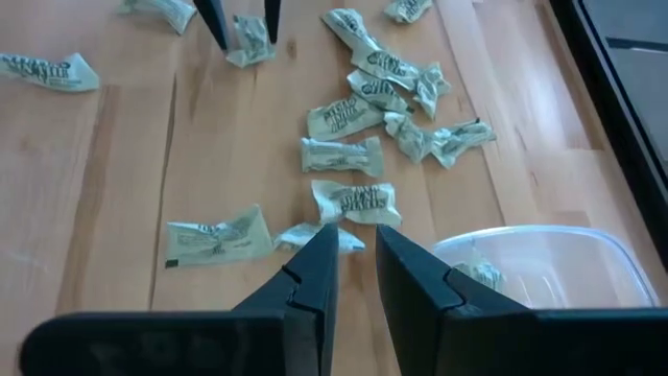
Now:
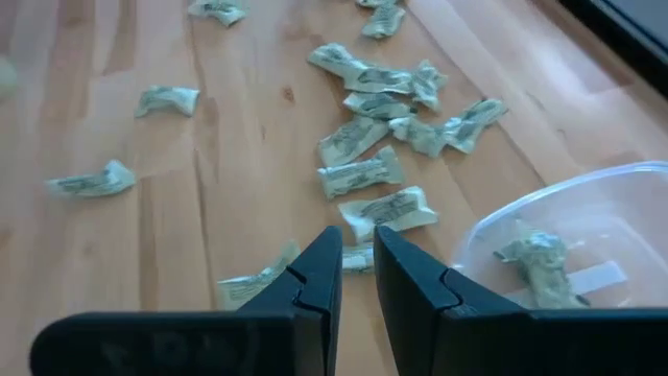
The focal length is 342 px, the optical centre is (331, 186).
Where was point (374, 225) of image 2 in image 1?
[340, 210]
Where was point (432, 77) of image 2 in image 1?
[437, 82]
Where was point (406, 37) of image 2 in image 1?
[425, 31]
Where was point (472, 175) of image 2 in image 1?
[443, 191]
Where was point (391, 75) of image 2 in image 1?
[400, 66]
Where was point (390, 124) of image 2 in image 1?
[385, 116]
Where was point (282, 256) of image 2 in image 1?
[242, 215]
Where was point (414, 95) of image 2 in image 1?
[416, 94]
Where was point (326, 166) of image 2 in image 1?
[309, 137]
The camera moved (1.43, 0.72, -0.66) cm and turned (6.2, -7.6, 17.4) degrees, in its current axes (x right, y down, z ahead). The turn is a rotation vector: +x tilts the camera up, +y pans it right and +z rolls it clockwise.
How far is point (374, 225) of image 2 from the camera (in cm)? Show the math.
Same point in image 1: (340, 210)
Lens distortion: small
Corrected for the turn = (340, 210) rotated by (-6.2, 7.6, -17.4) degrees = (398, 237)
Shift in x = 398 − 374 = 24 px
Pixels from centre = 398 − 331 = 67 px
Depth = (focal length × move right − pixels from centre × move ahead) ÷ shift = (342 × 1.43 − 67 × (-0.66)) ÷ 24 = (489.06 − (-44.22)) ÷ 24 = 533.28 ÷ 24 = 22.2 cm
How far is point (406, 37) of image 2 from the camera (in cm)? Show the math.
Same point in image 1: (425, 31)
Lens distortion: small
Corrected for the turn = (425, 31) rotated by (-6.2, 7.6, -17.4) degrees = (424, 41)
Shift in x = 424 − 406 = 18 px
Pixels from centre = 424 − 331 = 93 px
Depth = (focal length × move right − pixels from centre × move ahead) ÷ shift = (342 × 1.43 − 93 × (-0.66)) ÷ 18 = (489.06 − (-61.38)) ÷ 18 = 550.44 ÷ 18 = 30.6 cm
